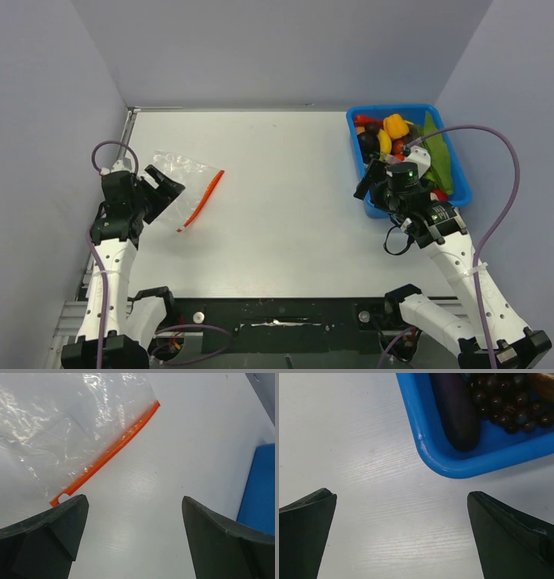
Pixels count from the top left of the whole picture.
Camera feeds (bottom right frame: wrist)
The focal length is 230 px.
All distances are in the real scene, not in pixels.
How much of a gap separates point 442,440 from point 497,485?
0.395 feet

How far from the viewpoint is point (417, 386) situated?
246 millimetres

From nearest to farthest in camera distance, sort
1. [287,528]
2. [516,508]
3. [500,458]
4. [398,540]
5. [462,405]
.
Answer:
[287,528] → [500,458] → [462,405] → [516,508] → [398,540]

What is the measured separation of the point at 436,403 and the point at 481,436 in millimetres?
81

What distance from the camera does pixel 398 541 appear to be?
1.239 ft

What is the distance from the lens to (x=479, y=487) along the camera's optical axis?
1.152 feet

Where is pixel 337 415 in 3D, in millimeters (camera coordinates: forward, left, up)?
(397, 139, 106)

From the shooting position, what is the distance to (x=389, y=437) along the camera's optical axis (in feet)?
1.240

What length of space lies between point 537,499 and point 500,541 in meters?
0.268

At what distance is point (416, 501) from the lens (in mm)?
371

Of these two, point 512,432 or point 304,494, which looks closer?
point 512,432

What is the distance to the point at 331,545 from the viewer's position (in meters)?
0.401

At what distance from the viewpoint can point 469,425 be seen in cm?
30.6

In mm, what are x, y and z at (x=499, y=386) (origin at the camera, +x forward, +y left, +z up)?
(294, -105, 114)

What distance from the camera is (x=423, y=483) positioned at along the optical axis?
36.8cm

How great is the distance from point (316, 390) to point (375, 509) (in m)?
0.239

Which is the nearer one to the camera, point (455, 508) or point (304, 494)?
point (455, 508)
